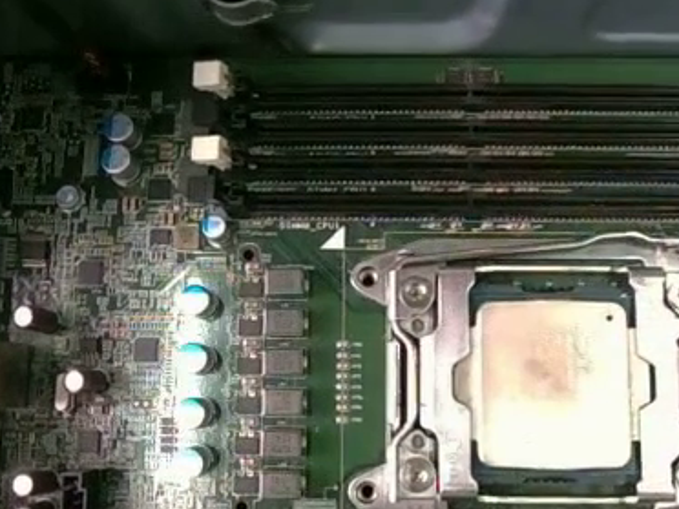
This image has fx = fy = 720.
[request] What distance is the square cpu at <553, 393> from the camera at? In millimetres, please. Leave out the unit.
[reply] 177
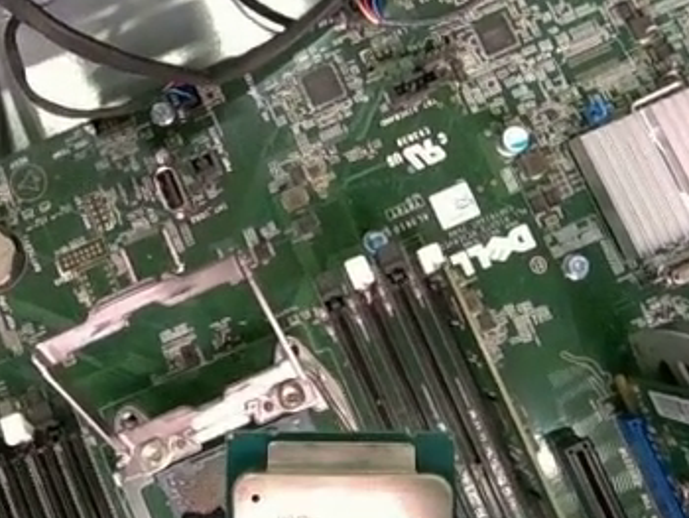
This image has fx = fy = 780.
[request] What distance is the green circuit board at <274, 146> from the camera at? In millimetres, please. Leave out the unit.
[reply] 251
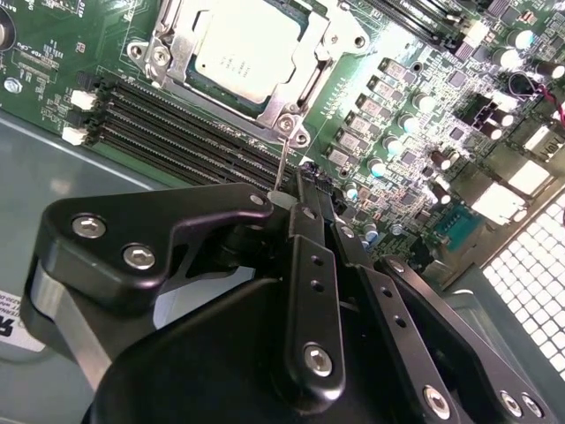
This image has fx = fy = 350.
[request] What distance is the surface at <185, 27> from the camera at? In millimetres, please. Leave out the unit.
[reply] 160
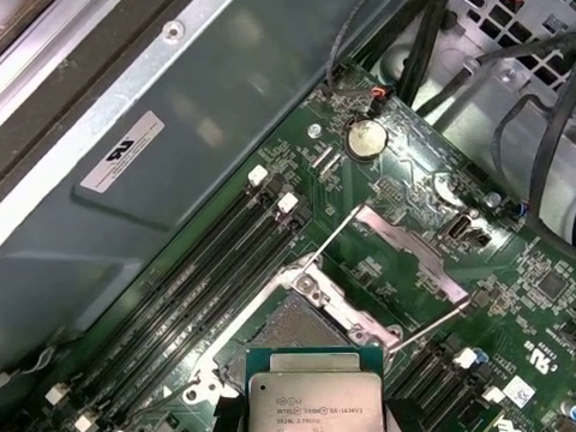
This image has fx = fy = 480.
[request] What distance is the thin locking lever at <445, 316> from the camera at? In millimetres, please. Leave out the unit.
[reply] 243
